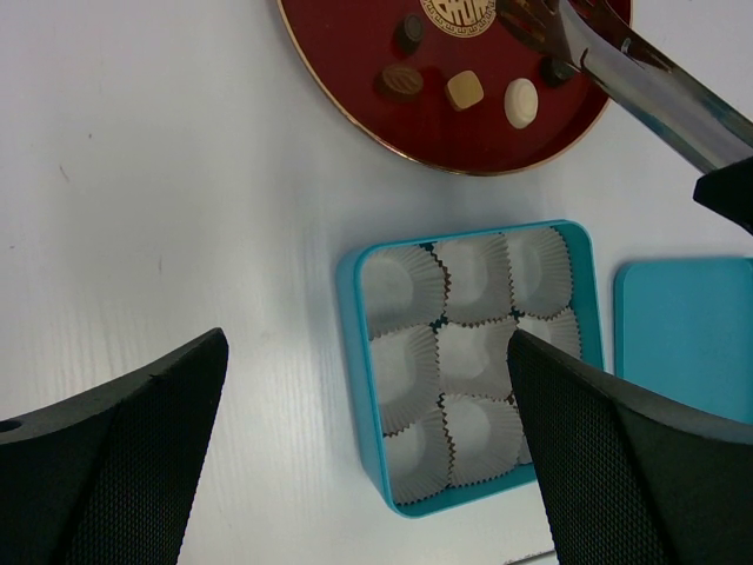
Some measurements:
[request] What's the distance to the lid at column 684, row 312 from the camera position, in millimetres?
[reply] 437 mm
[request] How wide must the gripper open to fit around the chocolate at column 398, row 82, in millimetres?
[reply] 31 mm
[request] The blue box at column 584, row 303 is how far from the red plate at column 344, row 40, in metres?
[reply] 0.268 m
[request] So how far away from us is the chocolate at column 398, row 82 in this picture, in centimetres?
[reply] 33.4 cm
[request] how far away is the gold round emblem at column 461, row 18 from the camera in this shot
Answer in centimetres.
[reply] 36.3 cm
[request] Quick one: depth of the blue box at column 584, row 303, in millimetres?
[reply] 360 mm
